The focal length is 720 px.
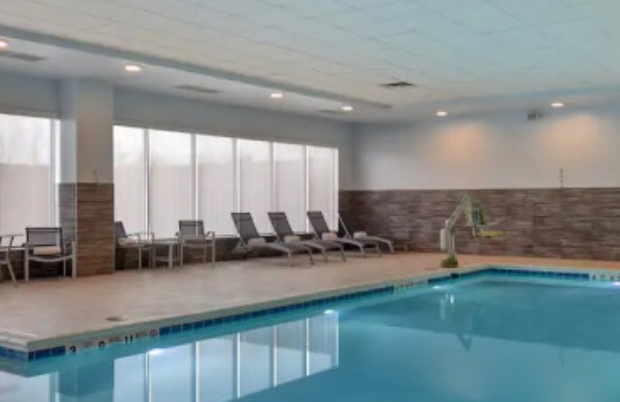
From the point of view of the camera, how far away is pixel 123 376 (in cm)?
507

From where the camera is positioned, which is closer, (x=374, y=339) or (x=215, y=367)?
(x=215, y=367)

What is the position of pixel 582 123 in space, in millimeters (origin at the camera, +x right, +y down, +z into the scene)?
(4576, -1305, 12171)

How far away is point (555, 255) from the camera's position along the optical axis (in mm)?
12429

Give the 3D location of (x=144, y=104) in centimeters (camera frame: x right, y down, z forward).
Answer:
(-248, -144, 1085)

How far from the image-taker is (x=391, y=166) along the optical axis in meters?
14.5

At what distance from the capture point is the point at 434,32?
7.18m

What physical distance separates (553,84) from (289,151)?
17.9 feet

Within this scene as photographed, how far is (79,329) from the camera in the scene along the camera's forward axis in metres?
5.55

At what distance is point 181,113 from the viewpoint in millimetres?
11445

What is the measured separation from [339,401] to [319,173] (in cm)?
1027

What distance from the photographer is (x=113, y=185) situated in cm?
983

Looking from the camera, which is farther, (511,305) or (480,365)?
(511,305)

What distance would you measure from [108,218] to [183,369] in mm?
4984

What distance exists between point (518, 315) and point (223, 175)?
6331mm

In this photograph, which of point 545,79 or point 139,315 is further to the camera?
point 545,79

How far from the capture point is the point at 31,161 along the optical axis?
31.2 ft

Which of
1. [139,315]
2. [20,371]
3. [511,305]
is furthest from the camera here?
[511,305]

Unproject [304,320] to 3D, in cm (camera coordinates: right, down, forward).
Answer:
(-6, 120, 721)

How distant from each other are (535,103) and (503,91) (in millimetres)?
1357

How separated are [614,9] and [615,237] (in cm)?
626

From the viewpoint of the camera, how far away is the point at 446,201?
1365 centimetres

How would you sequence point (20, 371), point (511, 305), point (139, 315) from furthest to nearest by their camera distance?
point (511, 305)
point (139, 315)
point (20, 371)
